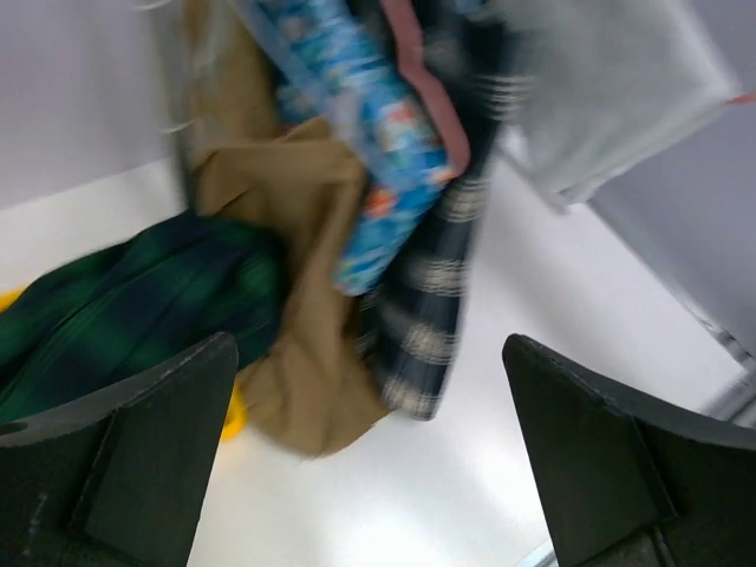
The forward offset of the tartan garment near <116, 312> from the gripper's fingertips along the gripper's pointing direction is 15.8 cm.
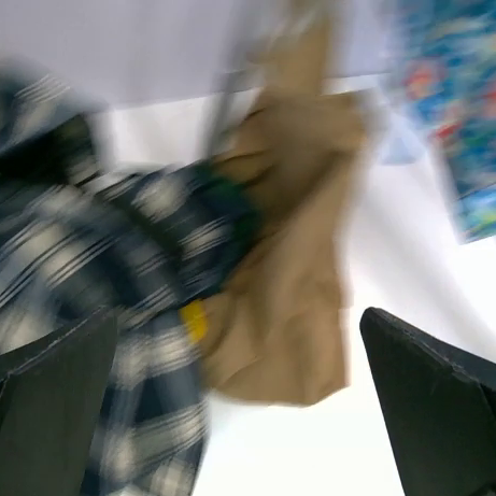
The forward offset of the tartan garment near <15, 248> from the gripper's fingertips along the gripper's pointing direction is 15.4 cm.
